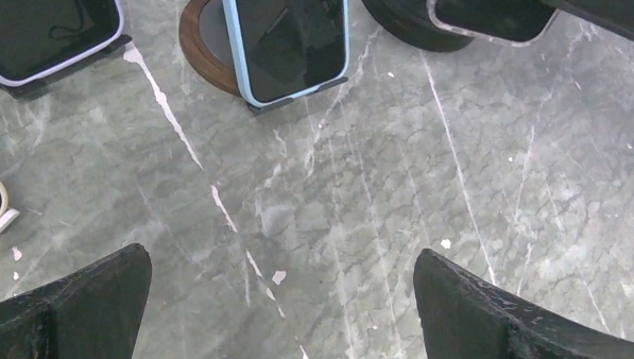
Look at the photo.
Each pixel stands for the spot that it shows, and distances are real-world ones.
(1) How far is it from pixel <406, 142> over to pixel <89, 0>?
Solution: approximately 20.8 centimeters
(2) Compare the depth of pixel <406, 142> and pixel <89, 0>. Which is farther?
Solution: pixel <406, 142>
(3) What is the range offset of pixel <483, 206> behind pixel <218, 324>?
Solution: approximately 9.1 centimeters
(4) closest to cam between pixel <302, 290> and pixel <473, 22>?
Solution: pixel <302, 290>
